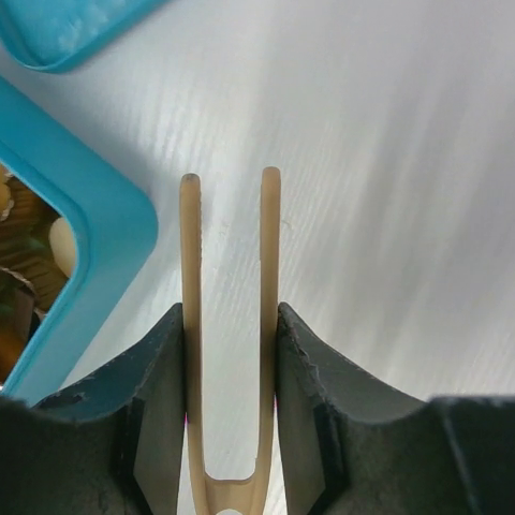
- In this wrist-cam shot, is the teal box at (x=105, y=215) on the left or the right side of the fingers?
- Easy: left.
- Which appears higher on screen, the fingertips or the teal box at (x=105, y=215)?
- In the image, the teal box at (x=105, y=215) appears higher than the fingertips.
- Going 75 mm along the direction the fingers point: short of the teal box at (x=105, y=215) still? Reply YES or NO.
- NO
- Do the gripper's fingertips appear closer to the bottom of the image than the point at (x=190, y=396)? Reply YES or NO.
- NO.
